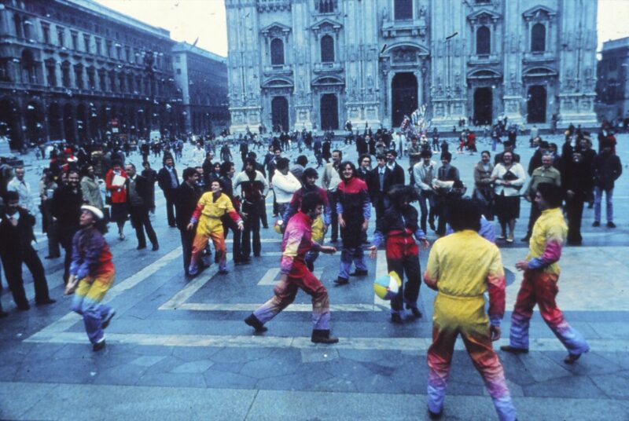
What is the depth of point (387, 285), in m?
4.12
